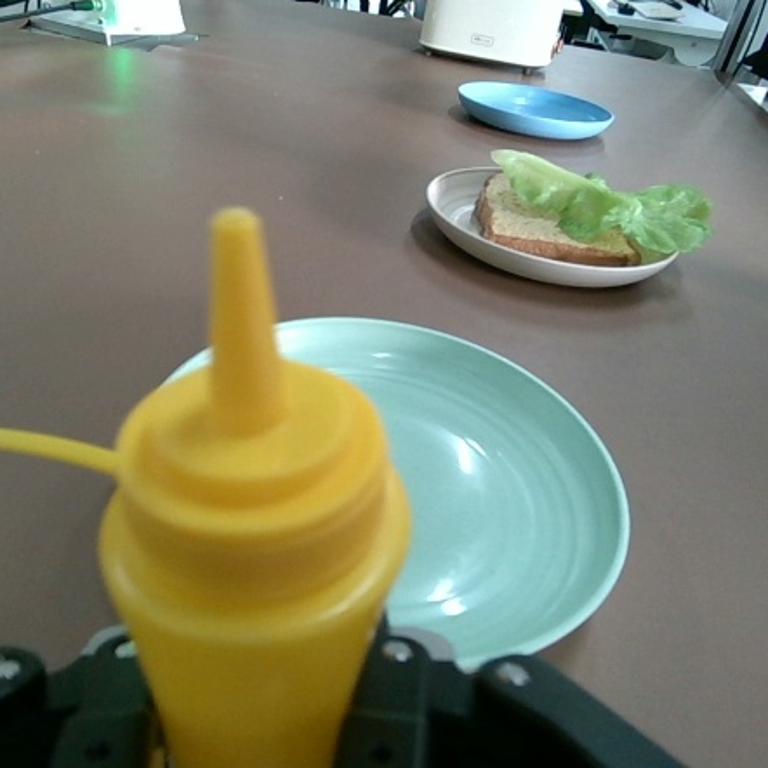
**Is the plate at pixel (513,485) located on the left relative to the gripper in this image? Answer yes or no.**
no

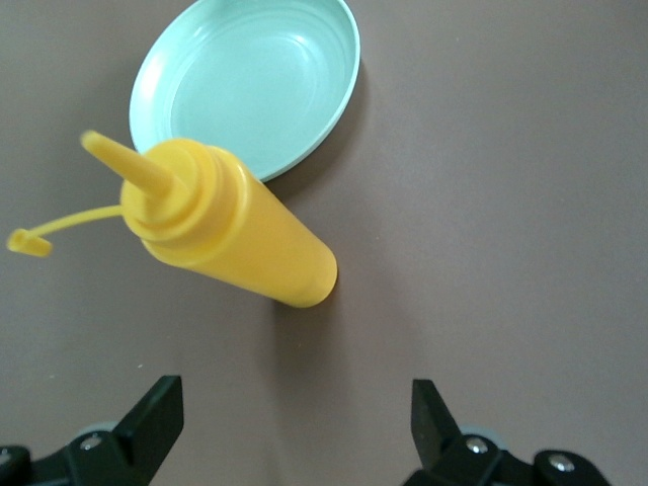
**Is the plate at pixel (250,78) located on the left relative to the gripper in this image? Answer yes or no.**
yes

